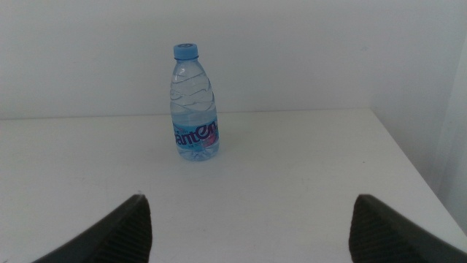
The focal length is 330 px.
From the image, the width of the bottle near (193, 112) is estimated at 62 millimetres.
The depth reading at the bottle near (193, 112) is 460 millimetres.
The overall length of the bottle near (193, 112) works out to 169 millimetres.
